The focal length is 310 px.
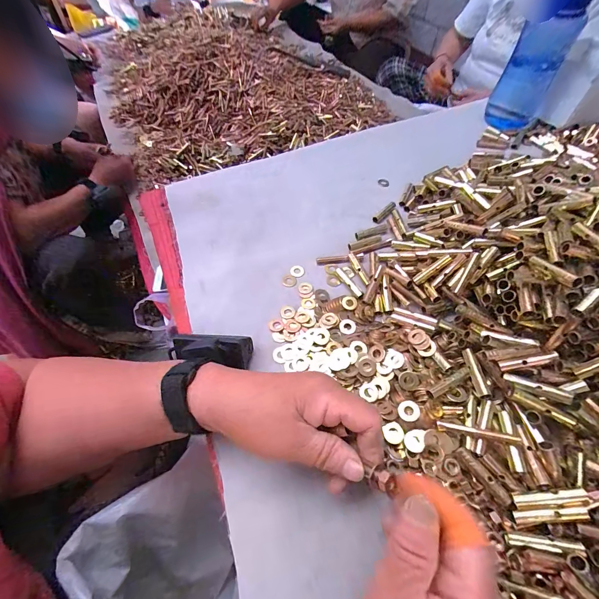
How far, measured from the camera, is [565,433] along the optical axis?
0.24 meters

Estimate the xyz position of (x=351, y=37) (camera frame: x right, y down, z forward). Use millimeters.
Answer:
(256, -1293, 1546)

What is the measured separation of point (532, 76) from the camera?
0.51 m

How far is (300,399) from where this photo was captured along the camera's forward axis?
0.698 ft

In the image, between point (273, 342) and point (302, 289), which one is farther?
point (302, 289)

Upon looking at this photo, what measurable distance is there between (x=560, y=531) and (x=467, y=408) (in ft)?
0.29

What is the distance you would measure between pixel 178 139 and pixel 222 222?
645 millimetres

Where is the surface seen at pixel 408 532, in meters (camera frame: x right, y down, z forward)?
(0.058, 0.123, 0.166)

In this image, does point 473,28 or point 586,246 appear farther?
point 473,28

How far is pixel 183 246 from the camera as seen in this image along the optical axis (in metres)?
0.40

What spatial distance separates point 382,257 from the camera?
1.237 ft

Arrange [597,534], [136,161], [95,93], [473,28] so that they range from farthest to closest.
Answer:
[95,93] > [473,28] > [136,161] > [597,534]

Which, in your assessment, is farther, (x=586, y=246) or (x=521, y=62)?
(x=521, y=62)

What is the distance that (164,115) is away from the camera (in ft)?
3.08

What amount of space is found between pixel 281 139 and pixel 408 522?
80.1cm

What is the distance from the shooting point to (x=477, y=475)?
236 millimetres

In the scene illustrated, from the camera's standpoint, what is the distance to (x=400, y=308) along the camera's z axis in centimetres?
33.4

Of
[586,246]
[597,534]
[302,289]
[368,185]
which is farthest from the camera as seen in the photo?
[368,185]

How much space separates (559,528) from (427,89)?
1289 millimetres

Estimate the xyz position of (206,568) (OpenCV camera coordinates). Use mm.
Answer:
(-121, 351, 407)

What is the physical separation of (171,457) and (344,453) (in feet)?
0.66

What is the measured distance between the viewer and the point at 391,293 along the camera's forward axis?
1.136 ft

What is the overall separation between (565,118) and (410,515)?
0.66 metres
